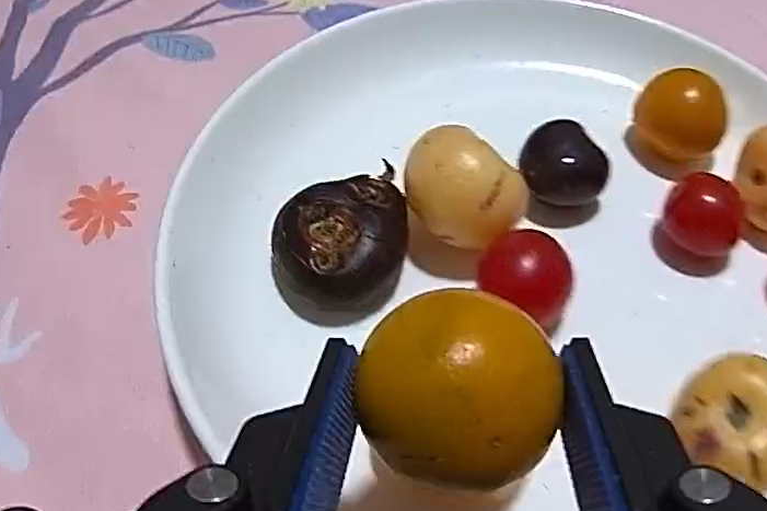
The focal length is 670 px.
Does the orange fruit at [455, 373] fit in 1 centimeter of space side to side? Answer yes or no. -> No.
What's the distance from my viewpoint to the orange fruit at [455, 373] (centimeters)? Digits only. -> 10.4
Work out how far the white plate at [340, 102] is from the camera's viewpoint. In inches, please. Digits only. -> 10.4
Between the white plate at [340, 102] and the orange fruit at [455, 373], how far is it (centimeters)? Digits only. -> 17.9
